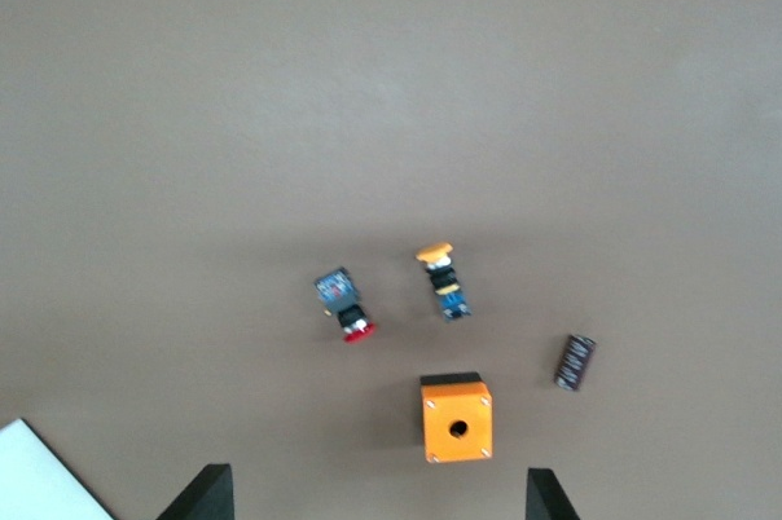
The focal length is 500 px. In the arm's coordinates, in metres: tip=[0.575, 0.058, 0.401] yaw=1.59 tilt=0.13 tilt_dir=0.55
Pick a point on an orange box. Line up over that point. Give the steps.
Orange box: at (456, 399)
Where the gripper would land: (379, 270)
Gap right in the picture ≈ 0.078 m
Gap up in the picture ≈ -0.133 m
Picture right, in the arm's axes = (cos(yaw), sin(yaw)) = (cos(1.59), sin(1.59)) = (-0.019, 1.000)
Picture up, in the arm's axes = (-sin(yaw), cos(yaw)) = (-1.000, -0.019)
Move = gap right × picture right + gap up × picture up = 0.078 × (-0.019, 1.000) + (-0.133) × (-1.000, -0.019) = (0.132, 0.081) m
Target = tip + move = (0.575, 0.058) + (0.132, 0.081) = (0.707, 0.139) m
Length of the move = √(0.132² + 0.081²) = 0.155 m
Lined up before moving (within 0.02 m)? 0.155 ≥ 0.02, so no
